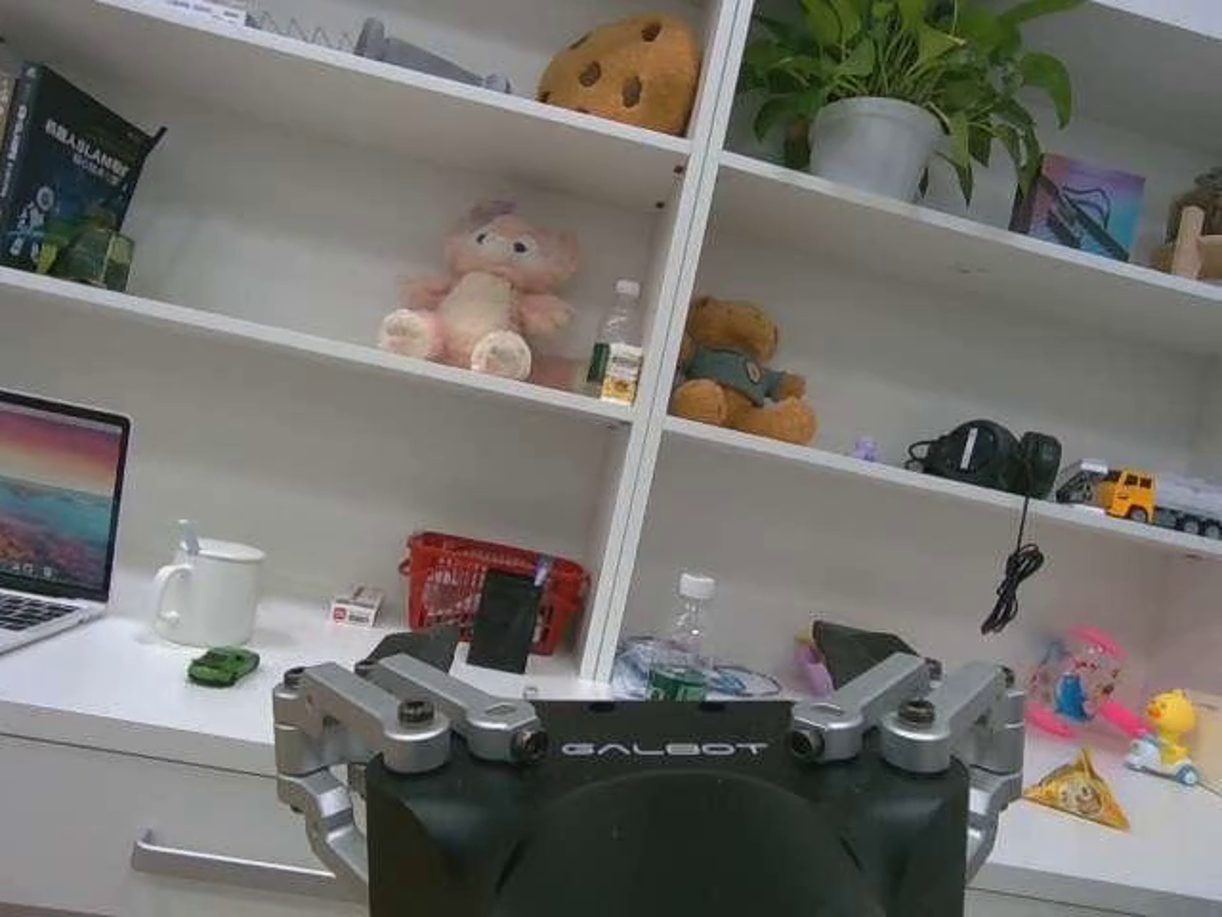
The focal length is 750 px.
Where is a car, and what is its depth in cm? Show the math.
Position in the image: (224, 667)
Endpoints: (189, 666), (258, 666)
Size in the image = 258 - 189 = 69 px
Actual size ~ 6.4 cm
Distance = focal length * actual size / size in the image = 750 * 6.4 / 69 = 69.6 cm
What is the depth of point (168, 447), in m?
1.105
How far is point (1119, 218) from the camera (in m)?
1.101
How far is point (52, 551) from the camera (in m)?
0.769
